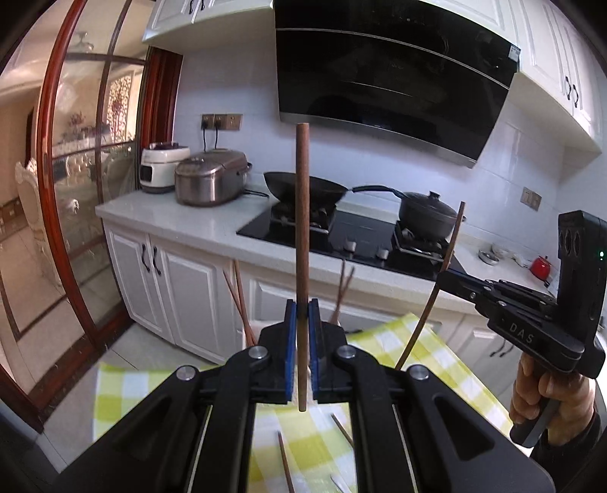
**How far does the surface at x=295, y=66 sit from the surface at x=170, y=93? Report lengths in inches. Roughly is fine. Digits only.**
33

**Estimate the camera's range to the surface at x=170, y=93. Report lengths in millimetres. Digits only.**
992

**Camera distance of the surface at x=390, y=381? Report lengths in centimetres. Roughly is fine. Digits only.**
7

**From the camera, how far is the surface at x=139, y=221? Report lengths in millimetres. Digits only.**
698

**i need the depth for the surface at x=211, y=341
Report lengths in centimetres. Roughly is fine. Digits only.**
92

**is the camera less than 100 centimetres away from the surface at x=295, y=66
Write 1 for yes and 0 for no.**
1

